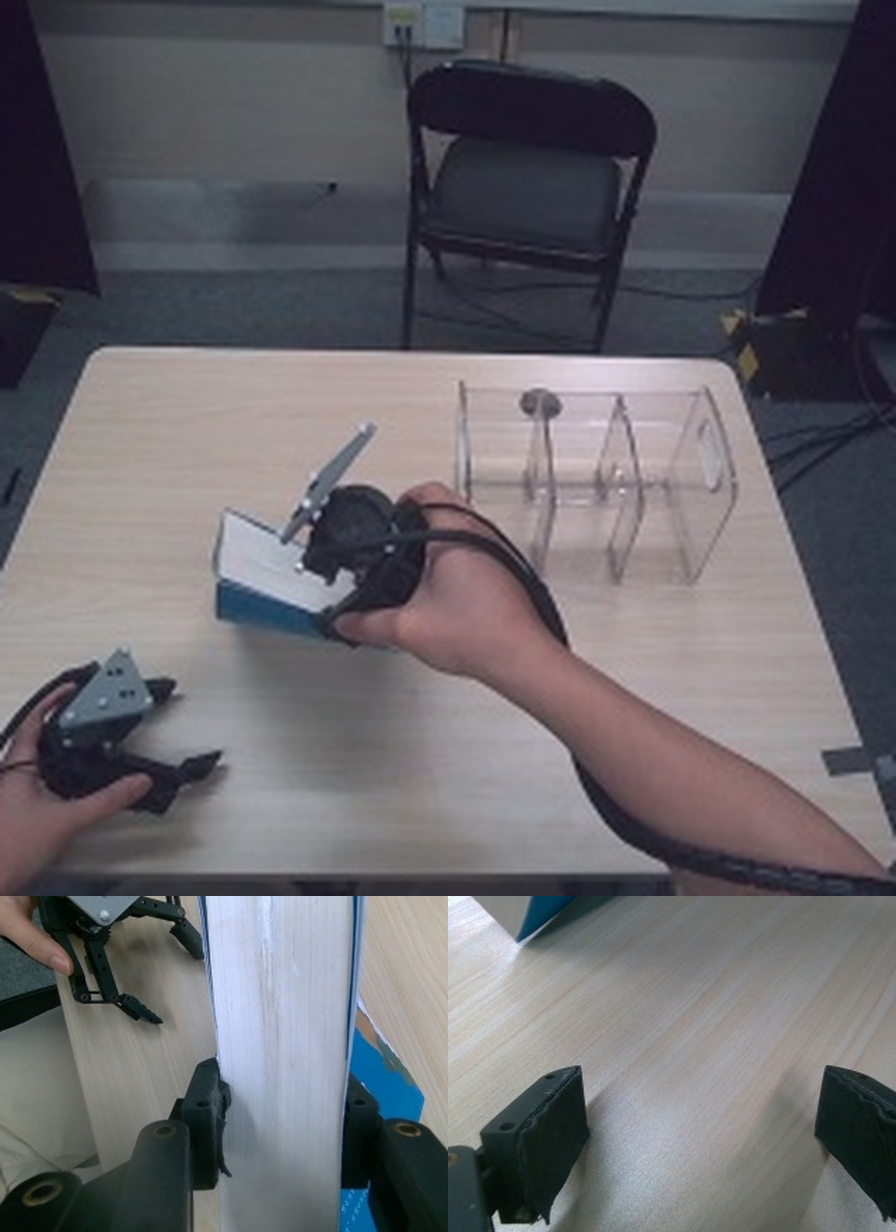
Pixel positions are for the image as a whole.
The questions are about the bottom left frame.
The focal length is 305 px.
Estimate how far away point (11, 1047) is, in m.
0.36
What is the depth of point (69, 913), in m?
0.22
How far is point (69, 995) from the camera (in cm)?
29.8
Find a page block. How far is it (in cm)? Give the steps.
Pixel: (282, 1036)
Endpoints: (220, 1064), (349, 1064)
Size in pixels = 349 - 220 = 129 px
Actual size: about 3.5 cm
Depth = focal length * actual size / size in pixels = 305 * 3.5 / 129 = 8.3 cm
